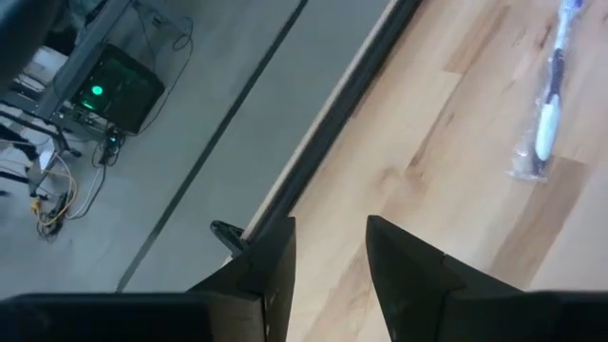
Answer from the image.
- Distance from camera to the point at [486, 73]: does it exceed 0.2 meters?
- Yes.
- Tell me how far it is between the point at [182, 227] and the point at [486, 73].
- About 1.80 meters.
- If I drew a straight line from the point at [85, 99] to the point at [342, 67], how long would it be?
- About 1.94 meters.
